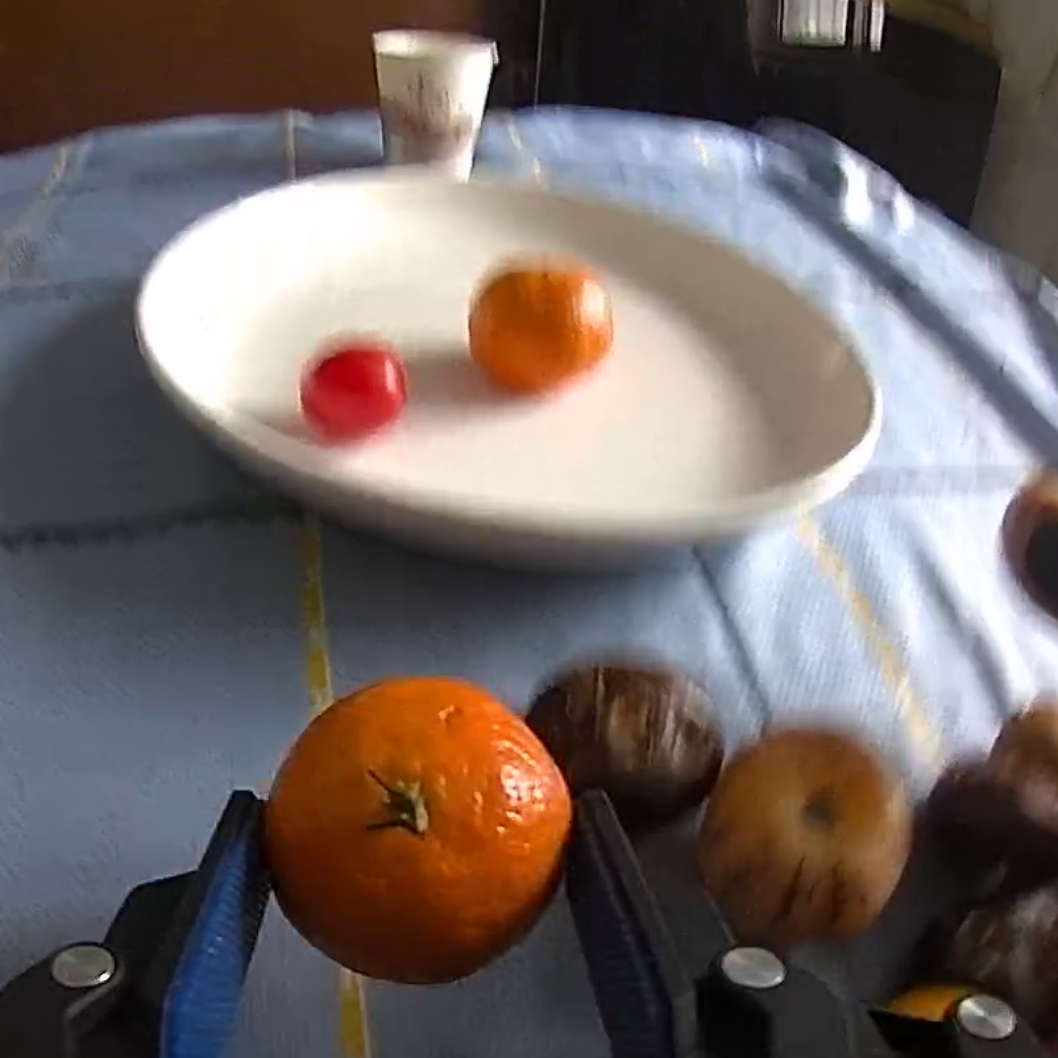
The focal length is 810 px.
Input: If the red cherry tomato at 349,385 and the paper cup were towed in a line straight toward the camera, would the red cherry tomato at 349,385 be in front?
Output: yes
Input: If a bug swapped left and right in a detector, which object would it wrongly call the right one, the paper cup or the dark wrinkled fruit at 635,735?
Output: the paper cup
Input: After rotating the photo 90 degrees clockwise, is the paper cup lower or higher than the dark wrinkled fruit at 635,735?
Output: higher
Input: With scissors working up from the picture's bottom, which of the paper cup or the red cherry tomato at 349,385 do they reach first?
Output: the red cherry tomato
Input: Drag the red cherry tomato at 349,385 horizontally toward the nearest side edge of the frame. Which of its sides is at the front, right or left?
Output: left
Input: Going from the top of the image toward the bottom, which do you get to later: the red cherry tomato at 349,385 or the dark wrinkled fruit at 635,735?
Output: the dark wrinkled fruit
